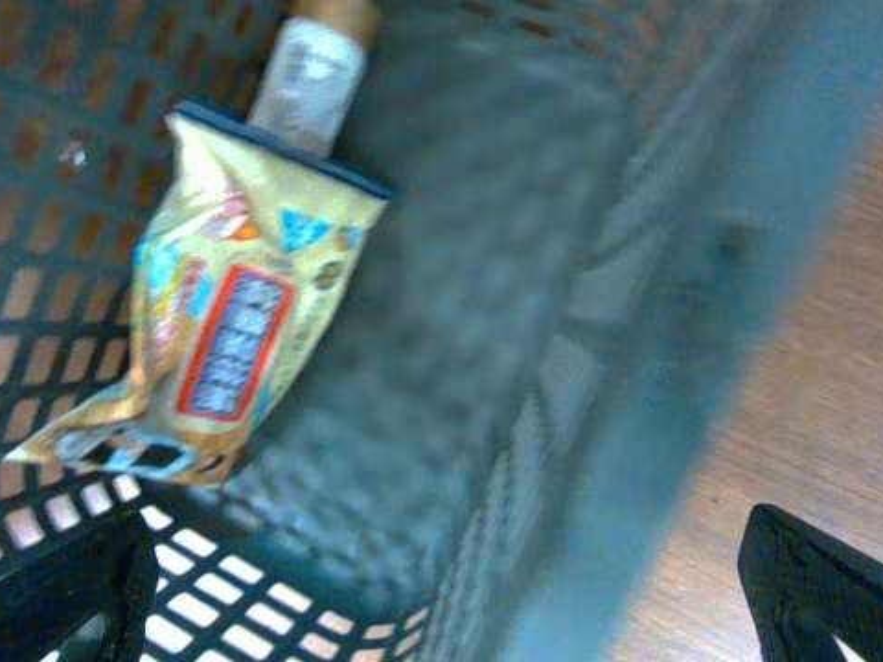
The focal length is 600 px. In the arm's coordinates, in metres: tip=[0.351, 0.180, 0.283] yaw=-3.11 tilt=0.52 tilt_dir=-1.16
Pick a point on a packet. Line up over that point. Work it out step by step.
Packet: pixel (249, 251)
Spot straight below the gripper: (546, 399)
Offset right in the image ≈ -0.145 m
Offset up in the image ≈ 0.081 m
Image right, in the arm's axes = (cos(yaw), sin(yaw)) = (cos(-3.11), sin(-3.11)) = (-1.000, -0.032)
Image up, in the arm's axes = (-sin(yaw), cos(yaw)) = (0.032, -1.000)
Move = offset right × image right + offset up × image up = -0.145 × (-1.000, -0.032) + 0.081 × (0.032, -1.000) = (0.148, -0.076) m
Target = tip + move = (0.351, 0.180) + (0.148, -0.076) = (0.499, 0.104) m
Length of the move = √(0.148² + (-0.076)²) = 0.166 m
Lined up before moving (within 0.02 m)? 0.166 ≥ 0.02, so no
